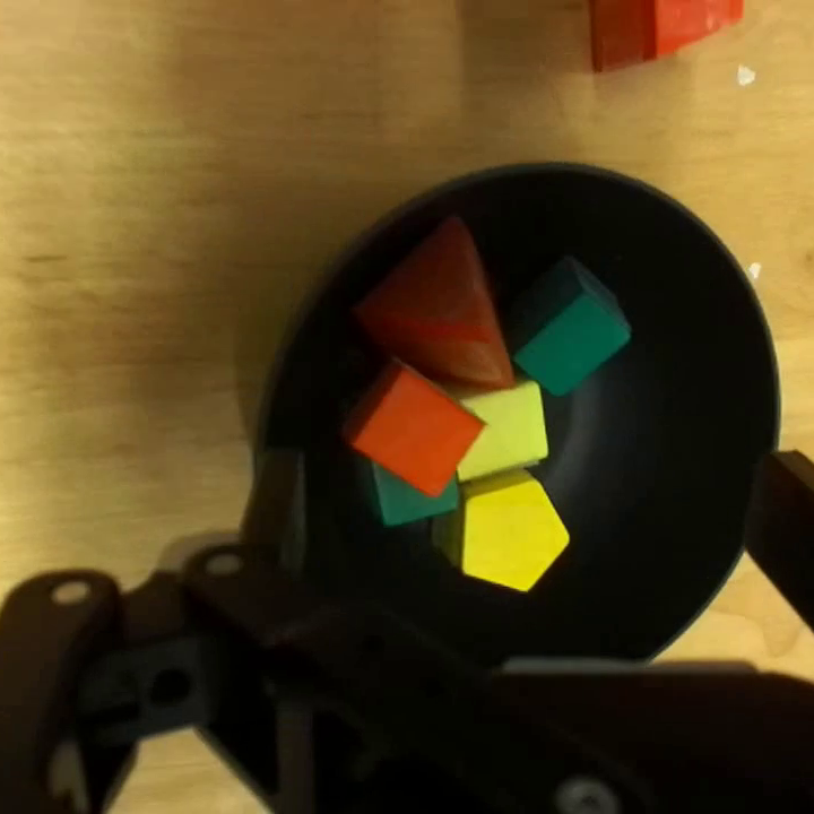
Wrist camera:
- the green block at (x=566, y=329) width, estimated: 3.7 cm
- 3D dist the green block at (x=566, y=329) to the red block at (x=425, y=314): 4.9 cm
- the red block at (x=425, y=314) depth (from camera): 25.1 cm
